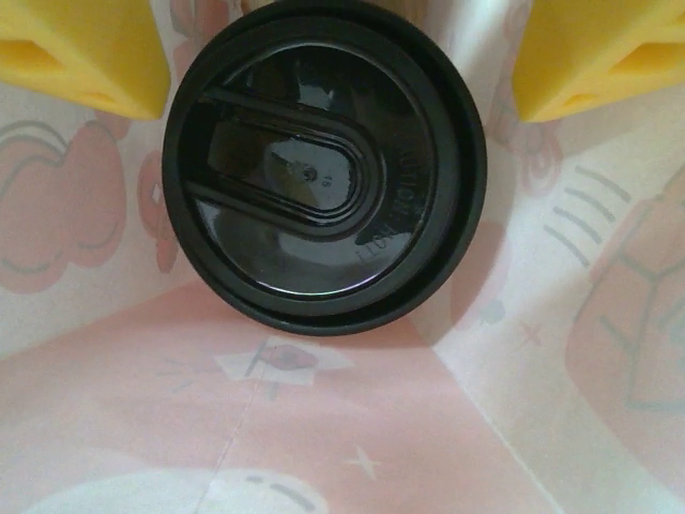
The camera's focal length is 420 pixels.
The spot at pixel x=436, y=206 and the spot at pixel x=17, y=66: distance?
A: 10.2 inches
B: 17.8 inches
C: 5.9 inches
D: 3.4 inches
D
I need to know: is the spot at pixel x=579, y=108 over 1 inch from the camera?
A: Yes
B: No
A
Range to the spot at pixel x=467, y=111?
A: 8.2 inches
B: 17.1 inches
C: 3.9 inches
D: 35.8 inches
C
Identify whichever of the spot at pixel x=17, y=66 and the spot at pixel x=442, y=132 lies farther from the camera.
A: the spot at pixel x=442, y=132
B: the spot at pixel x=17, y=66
A
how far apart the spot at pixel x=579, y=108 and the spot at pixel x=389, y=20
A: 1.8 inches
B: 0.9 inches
A
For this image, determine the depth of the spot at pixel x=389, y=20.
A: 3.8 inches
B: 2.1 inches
A
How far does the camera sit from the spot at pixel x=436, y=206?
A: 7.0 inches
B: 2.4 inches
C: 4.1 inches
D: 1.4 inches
C
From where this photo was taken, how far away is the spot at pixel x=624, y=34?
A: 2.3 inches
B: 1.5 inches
A
